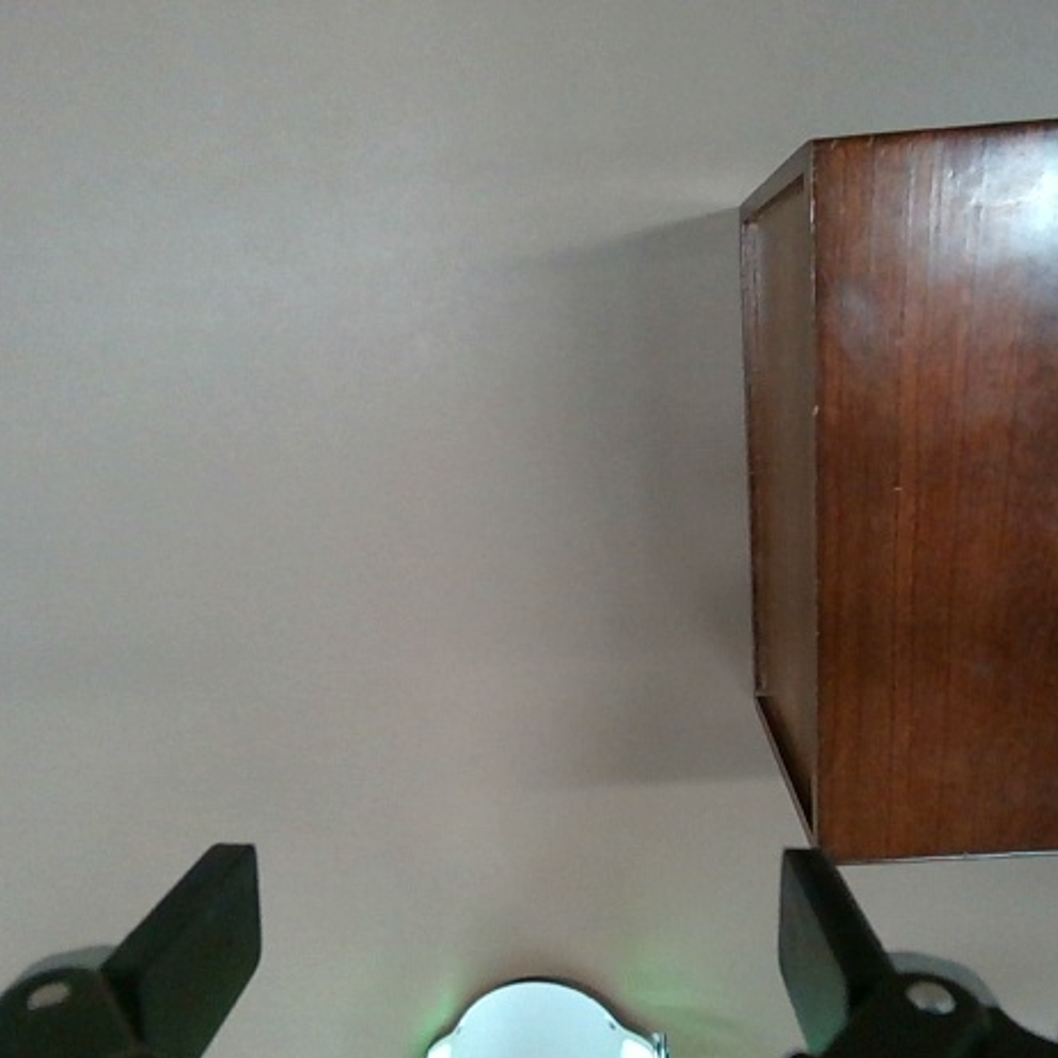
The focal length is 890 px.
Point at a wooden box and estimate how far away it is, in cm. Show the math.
Position in the image: (1022, 333)
Opposite edges: (1019, 126), (1043, 847)
Size in pixels = sqrt((1043 - 1019)**2 + (847 - 126)**2) = 721 px
Actual size ~ 33.8 cm
Depth = focal length * actual size / size in pixels = 890 * 33.8 / 721 = 41.7 cm
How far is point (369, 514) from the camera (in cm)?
63.4
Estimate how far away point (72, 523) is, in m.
0.644
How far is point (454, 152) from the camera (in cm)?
57.3
